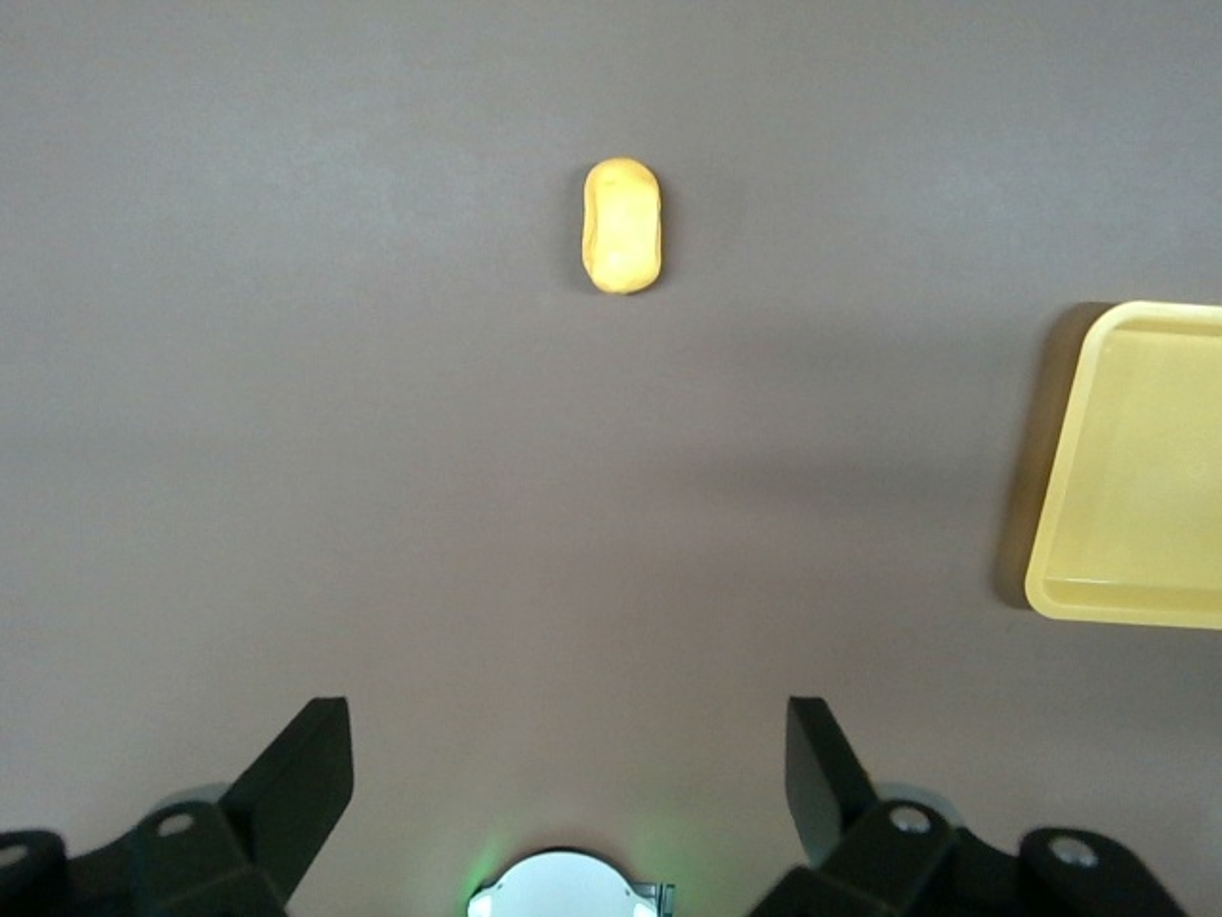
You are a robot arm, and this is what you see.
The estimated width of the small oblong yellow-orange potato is two inches.
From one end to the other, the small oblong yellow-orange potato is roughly four inches.
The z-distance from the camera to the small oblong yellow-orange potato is twenty inches.
